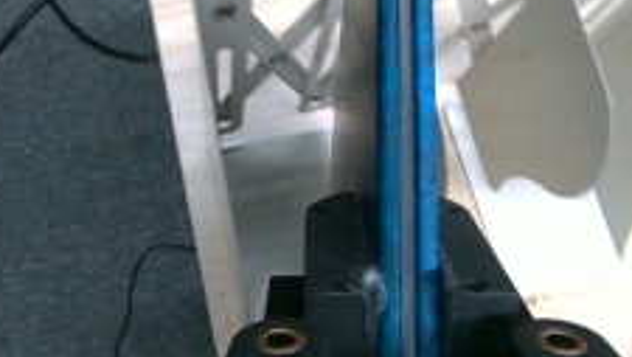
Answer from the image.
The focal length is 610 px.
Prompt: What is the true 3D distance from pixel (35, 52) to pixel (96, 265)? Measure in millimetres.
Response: Around 391 mm.

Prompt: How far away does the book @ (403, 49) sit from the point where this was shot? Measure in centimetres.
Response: Around 8.9 cm.

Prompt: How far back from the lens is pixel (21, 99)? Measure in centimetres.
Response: Around 104.0 cm.

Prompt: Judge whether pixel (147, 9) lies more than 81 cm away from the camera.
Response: Yes.

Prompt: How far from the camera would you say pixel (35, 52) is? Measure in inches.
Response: Around 42.0 in.

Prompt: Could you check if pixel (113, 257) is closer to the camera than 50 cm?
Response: No.

